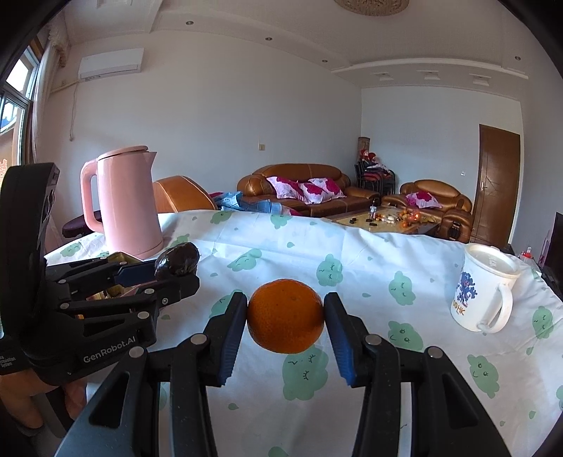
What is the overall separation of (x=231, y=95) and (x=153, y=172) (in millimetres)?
1412

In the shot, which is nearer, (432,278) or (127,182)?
(432,278)

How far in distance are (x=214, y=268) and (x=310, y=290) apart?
0.266 meters

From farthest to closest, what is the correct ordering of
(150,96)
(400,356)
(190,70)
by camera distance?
1. (190,70)
2. (150,96)
3. (400,356)

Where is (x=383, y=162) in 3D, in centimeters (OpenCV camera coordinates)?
(203.5, -163.8, 387.8)

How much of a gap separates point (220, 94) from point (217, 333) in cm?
297.5

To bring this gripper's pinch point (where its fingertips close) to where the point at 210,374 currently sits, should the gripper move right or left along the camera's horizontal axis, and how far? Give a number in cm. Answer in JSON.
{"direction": "left", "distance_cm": 2.7}

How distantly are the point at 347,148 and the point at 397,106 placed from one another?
1481mm

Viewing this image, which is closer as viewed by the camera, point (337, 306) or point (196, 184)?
point (337, 306)

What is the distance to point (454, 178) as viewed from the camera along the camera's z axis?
2.835 metres

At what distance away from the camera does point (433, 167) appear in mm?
3100

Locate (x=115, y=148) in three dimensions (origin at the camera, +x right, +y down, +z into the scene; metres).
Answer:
(-1.831, -1.015, 1.636)

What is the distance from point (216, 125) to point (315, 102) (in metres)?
1.860

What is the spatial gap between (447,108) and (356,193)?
258.0cm

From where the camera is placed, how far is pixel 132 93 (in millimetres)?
1516

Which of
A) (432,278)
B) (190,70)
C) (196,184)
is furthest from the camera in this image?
(190,70)

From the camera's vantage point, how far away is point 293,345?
0.108 m

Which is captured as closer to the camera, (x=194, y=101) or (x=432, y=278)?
(x=432, y=278)

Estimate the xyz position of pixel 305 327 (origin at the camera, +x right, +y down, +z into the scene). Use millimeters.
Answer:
(12, 46, 108)

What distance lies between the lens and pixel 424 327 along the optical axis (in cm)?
21.4

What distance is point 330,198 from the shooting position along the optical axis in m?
2.881

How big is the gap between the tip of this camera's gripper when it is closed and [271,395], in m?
0.097

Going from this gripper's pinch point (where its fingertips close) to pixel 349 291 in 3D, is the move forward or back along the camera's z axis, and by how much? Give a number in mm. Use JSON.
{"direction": "forward", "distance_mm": 169}

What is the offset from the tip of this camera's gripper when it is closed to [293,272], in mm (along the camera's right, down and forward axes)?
(14, 12, 215)

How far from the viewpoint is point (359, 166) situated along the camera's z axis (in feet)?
12.667

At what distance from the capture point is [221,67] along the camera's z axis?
2039 mm

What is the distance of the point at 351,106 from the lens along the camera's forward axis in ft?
12.198
